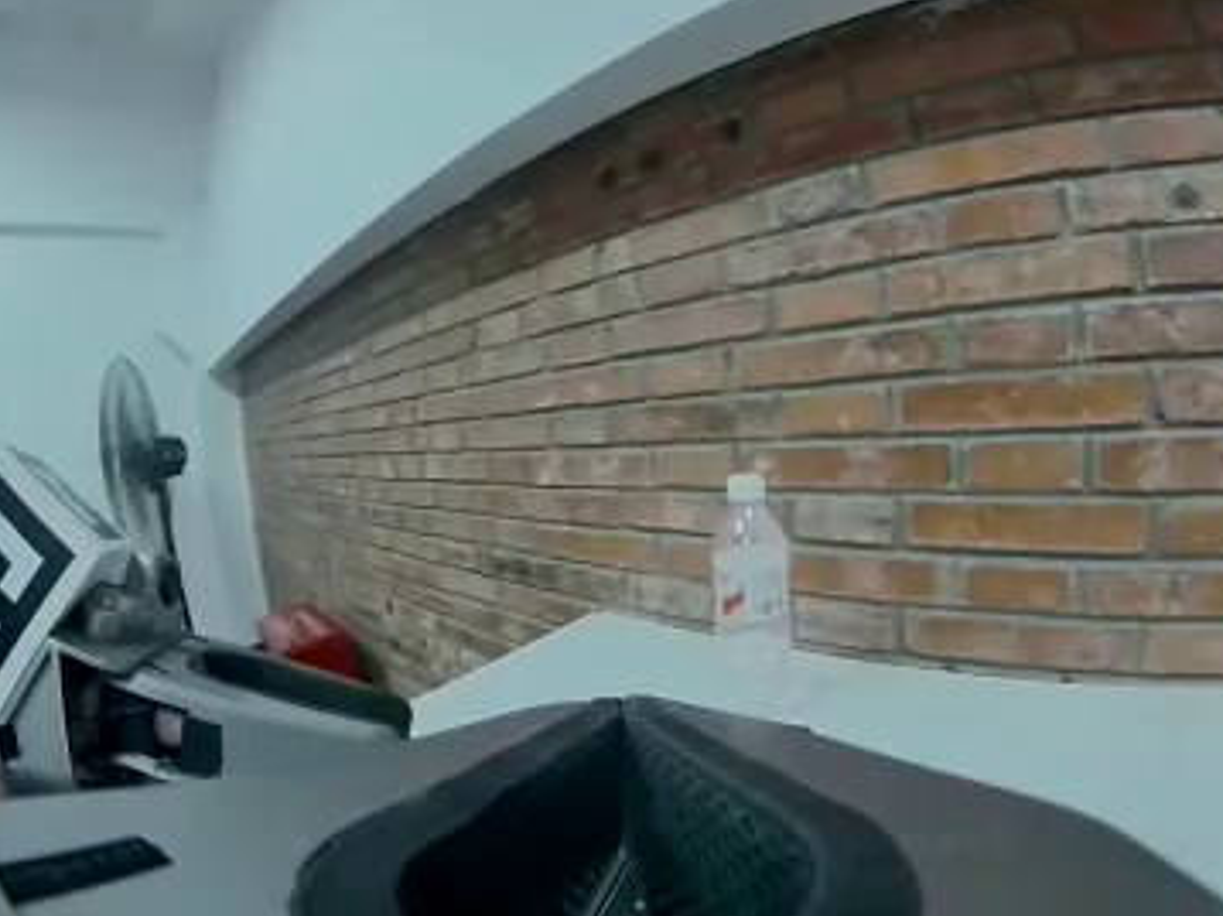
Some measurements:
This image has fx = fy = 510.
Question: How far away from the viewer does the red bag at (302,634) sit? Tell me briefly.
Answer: The distance from the camera to the red bag at (302,634) is 1249 millimeters.

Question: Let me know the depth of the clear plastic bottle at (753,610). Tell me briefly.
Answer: The clear plastic bottle at (753,610) lies at roughly 423 millimeters from the camera.

